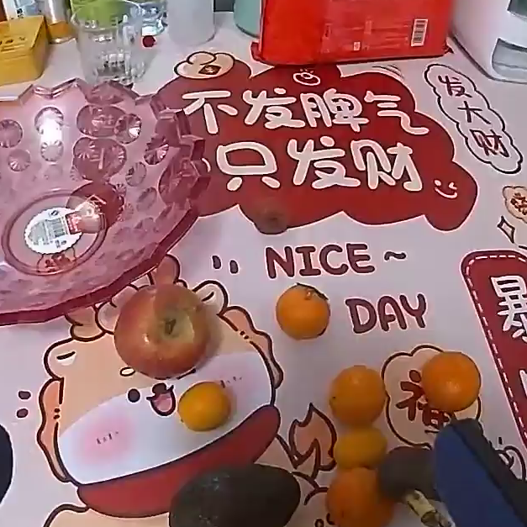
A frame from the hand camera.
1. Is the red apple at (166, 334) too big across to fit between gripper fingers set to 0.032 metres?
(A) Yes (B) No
A
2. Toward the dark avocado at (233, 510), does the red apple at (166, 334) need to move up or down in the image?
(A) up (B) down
B
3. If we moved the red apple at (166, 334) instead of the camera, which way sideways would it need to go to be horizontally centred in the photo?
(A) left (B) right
B
